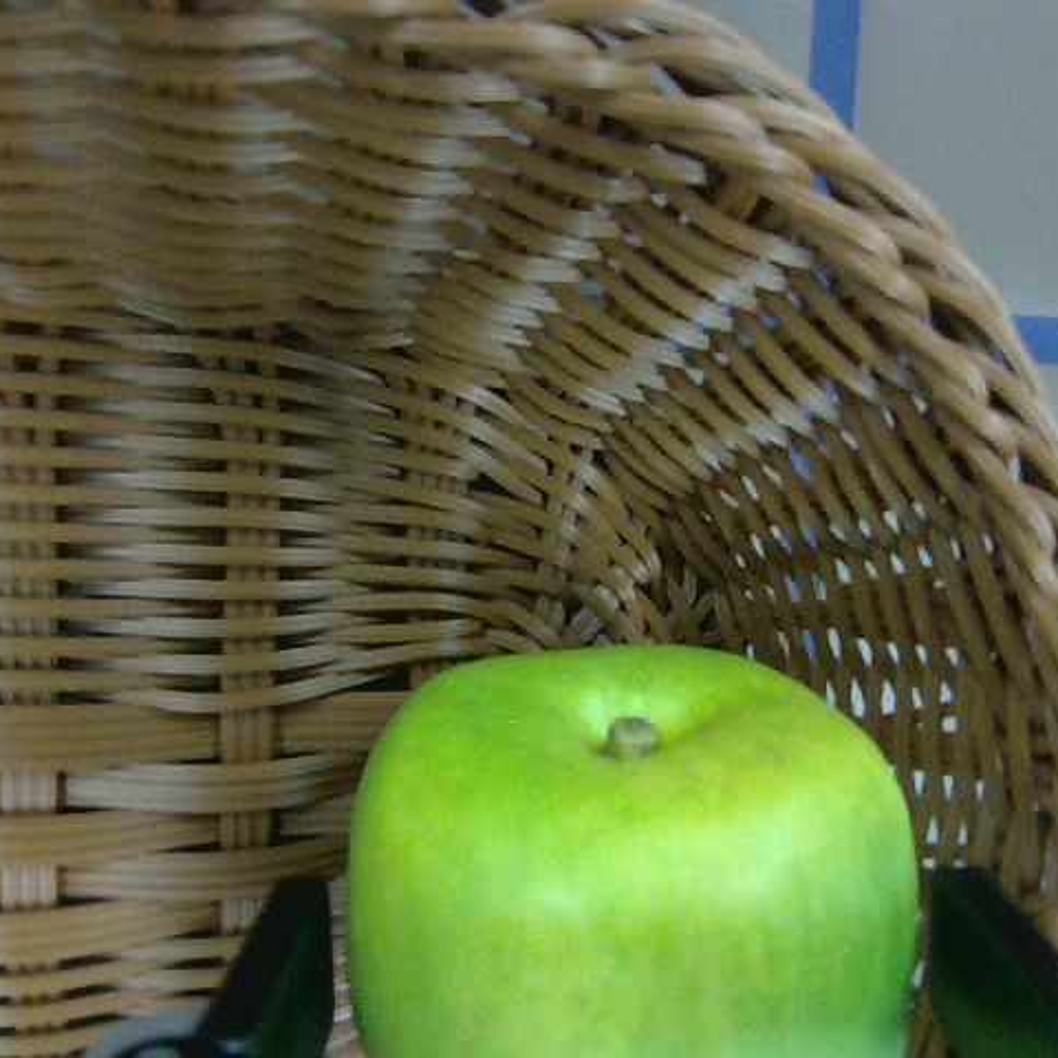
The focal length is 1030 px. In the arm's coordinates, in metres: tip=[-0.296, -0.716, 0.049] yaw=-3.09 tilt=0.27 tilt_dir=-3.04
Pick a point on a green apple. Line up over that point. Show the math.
Green apple: pixel (624, 849)
Where the gripper would land: (624, 898)
Error right in the image: about -0.012 m
Error up in the image: about 0.023 m
Image right, in the arm's axes = (cos(yaw), sin(yaw)) = (cos(-3.09), sin(-3.09)) = (-0.999, -0.052)
Image up, in the arm's axes = (-sin(yaw), cos(yaw)) = (0.052, -0.999)
Move = error right * image right + error up * image up = -0.012 * (-0.999, -0.052) + 0.023 * (0.052, -0.999) = (0.013, -0.022) m
Goal = tip + move = (-0.296, -0.716) + (0.013, -0.022) = (-0.283, -0.738) m
Length of the move = sqrt(0.013^2 + (-0.022)^2) = 0.026 m
Lined up before moving (within 0.02 m)? 0.026 >= 0.02, so no
